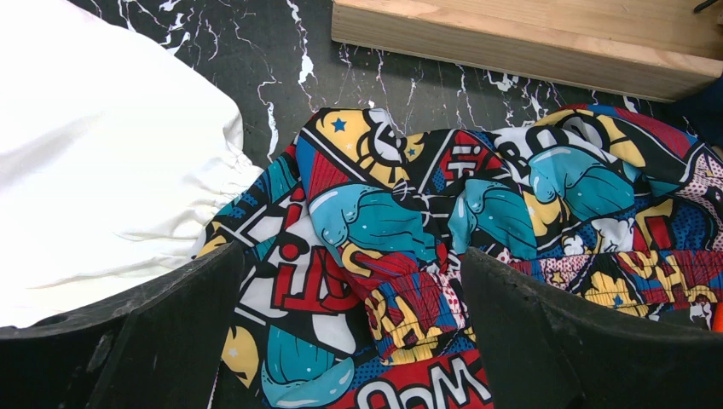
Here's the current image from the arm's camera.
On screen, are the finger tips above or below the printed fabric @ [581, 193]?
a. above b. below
b
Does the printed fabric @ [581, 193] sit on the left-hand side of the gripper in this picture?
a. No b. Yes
a
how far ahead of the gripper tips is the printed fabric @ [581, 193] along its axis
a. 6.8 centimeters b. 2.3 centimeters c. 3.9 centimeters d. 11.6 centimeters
d
